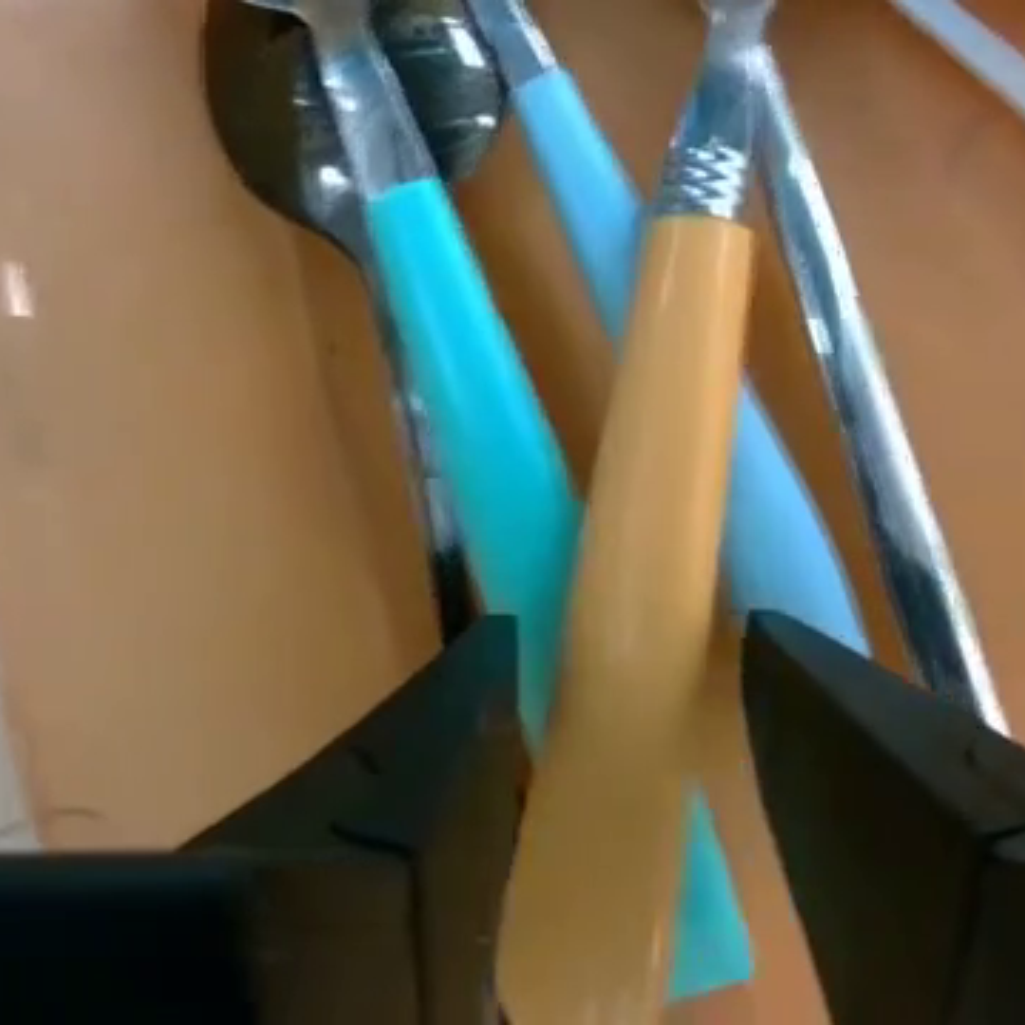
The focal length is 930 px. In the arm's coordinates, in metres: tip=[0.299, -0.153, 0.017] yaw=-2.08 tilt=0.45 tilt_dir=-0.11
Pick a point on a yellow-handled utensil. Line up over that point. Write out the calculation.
Yellow-handled utensil: pixel (650, 428)
Going straight down, the gripper lands at: (651, 664)
Gap right in the image ≈ 0.000 m
Gap up in the image ≈ 0.026 m
Image right, in the arm's axes = (cos(yaw), sin(yaw)) = (cos(-2.08), sin(-2.08)) = (-0.487, -0.873)
Image up, in the arm's axes = (-sin(yaw), cos(yaw)) = (0.873, -0.487)
Move = gap right × image right + gap up × image up = 0.000 × (-0.487, -0.873) + 0.026 × (0.873, -0.487) = (0.023, -0.013) m
Goal = tip + move = (0.299, -0.153) + (0.023, -0.013) = (0.322, -0.166) m
Length of the move = √(0.023² + (-0.013)²) = 0.026 m
Lined up before the move (within 0.02 m)? 0.026 ≥ 0.02, so no
